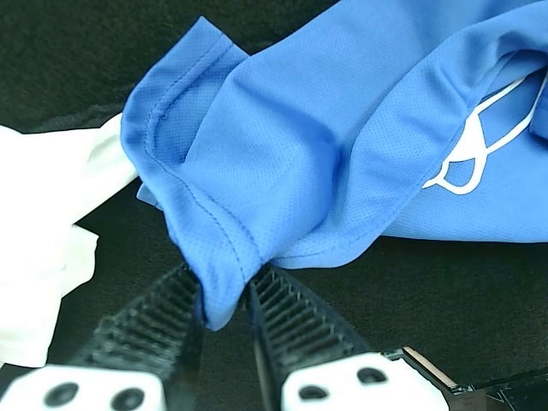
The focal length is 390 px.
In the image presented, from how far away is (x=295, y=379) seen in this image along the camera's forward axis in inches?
3.01

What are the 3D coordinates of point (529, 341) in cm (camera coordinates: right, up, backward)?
(16.0, -8.5, -23.6)

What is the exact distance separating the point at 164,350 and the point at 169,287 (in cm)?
2.3

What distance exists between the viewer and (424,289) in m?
0.231

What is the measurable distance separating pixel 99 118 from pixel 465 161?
0.186 m

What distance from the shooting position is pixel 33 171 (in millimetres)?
219

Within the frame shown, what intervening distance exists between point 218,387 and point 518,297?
0.637 feet

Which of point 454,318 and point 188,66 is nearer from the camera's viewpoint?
point 188,66

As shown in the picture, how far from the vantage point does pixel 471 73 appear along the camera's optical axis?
0.156 meters

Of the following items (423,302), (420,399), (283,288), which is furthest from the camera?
(423,302)

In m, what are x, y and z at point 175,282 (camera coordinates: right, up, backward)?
(-0.025, -0.023, -0.111)

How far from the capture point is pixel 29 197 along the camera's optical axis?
8.79 inches

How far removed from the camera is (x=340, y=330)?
92mm

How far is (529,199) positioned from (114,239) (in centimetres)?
22.2

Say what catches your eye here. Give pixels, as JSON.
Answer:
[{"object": "blue shirt", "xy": [257, 171]}, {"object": "white shirt", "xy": [43, 232]}]

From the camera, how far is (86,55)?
0.660 feet

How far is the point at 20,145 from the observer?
0.215 meters

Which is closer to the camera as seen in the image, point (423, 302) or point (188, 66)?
point (188, 66)
